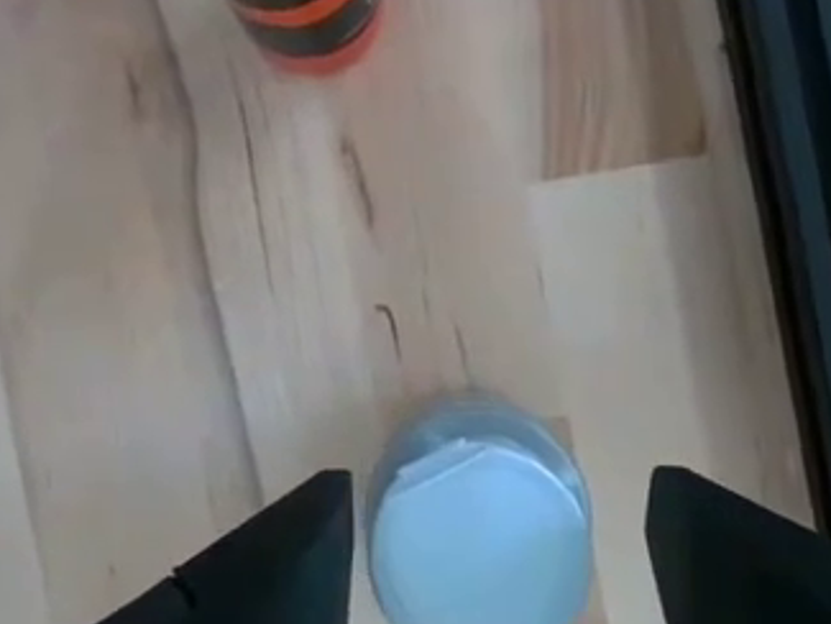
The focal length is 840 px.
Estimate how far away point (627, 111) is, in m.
0.195
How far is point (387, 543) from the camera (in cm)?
9.8
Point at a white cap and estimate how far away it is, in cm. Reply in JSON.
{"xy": [479, 556], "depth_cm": 9.8}
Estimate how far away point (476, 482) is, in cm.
9.8
